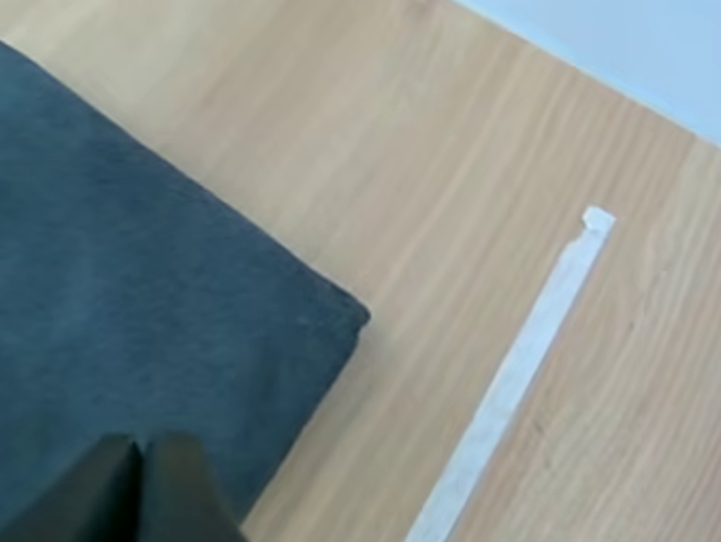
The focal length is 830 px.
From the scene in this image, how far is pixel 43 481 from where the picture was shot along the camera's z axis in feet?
0.806

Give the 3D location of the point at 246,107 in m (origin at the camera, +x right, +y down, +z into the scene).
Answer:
(-0.048, -0.068, 0.338)

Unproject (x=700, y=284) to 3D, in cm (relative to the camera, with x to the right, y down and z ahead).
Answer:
(13.2, 0.5, 34.6)

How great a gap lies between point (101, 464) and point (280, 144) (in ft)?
0.807

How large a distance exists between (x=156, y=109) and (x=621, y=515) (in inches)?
9.14

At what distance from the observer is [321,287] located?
11.48 inches

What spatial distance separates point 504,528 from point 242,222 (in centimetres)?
14.0

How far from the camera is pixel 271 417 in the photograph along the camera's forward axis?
0.872 ft

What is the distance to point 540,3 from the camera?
0.370 m

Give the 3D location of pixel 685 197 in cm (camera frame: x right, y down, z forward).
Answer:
(13.2, -3.1, 36.0)

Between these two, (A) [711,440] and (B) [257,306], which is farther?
(A) [711,440]

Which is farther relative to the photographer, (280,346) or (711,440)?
(711,440)

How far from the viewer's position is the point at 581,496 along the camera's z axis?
30.7 centimetres

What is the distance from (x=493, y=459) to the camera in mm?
305

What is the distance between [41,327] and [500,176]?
19.2cm

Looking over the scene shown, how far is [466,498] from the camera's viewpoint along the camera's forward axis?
0.299 metres

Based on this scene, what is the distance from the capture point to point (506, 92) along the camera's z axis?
36.3 cm

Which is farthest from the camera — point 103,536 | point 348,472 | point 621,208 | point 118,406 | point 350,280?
point 621,208

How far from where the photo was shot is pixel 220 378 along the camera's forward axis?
0.877 feet

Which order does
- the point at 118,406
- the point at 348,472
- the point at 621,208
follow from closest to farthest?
the point at 118,406 → the point at 348,472 → the point at 621,208

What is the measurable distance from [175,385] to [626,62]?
0.239 meters

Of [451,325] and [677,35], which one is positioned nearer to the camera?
[451,325]

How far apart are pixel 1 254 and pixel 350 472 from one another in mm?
142
